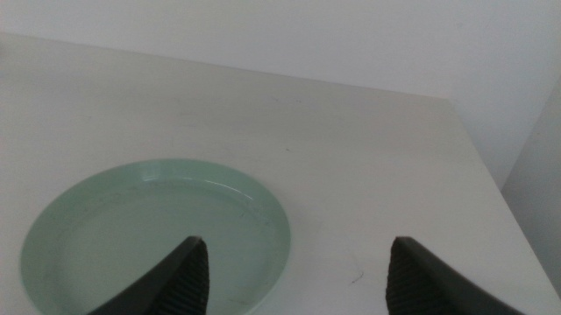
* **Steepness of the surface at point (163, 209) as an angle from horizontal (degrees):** 2 degrees
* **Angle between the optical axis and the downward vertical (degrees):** 56 degrees
